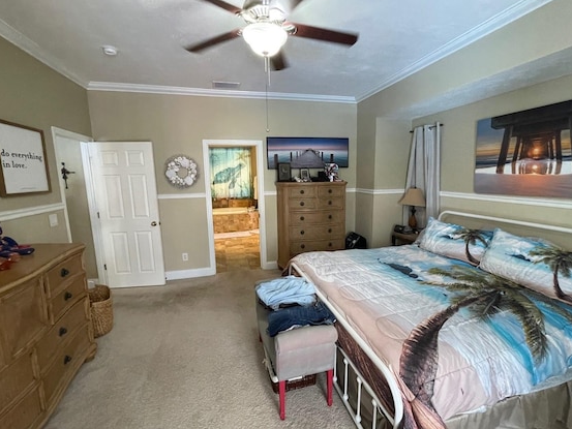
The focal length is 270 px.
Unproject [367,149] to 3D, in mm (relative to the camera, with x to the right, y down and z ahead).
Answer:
(1334, -1054, 4265)

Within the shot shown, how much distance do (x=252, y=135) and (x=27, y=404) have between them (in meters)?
3.66

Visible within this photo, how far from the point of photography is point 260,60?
2.90 meters

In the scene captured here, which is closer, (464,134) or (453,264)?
(453,264)

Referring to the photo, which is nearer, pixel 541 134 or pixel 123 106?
pixel 541 134

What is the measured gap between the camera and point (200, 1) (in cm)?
192

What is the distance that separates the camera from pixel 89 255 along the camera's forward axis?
3.82m

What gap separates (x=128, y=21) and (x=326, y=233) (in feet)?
10.8

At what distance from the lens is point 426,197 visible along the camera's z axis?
145 inches

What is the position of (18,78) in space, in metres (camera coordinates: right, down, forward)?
(-2.32, -1.19, 2.42)

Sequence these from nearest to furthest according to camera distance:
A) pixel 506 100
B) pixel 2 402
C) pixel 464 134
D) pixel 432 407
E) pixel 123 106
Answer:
pixel 432 407, pixel 2 402, pixel 506 100, pixel 464 134, pixel 123 106

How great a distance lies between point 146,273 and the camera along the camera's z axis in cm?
406

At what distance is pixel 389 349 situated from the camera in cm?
134

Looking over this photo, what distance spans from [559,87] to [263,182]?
3.51 m

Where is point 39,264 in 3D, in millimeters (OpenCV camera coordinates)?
(-1585, 322, 1794)

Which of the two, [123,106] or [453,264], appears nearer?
[453,264]

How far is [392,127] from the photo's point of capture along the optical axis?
4021 mm

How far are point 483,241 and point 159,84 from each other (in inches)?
169

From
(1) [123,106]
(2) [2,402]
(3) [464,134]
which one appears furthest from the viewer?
(1) [123,106]

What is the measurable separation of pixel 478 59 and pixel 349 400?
2.98 meters

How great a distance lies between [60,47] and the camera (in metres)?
2.60

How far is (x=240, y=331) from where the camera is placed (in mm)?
2817

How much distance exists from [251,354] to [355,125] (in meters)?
3.83
